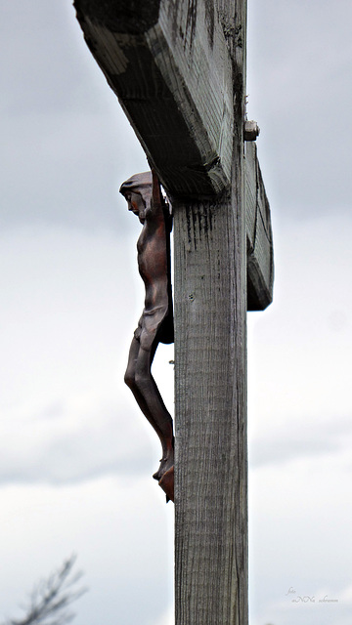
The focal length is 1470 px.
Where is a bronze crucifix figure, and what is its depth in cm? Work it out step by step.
Location: (153, 313)
Edge pixels: (147, 173), (167, 498)
Span in pixels = sqrt((167 - 147)^2 + (498 - 173)^2) = 326 px
Physical span ≈ 52.0 cm
Depth = focal length * physical span / span in pixels = 1470 * 52.0 / 326 = 234.5 cm
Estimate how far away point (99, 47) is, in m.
1.81
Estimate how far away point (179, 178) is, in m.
2.15
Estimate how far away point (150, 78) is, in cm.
187.8
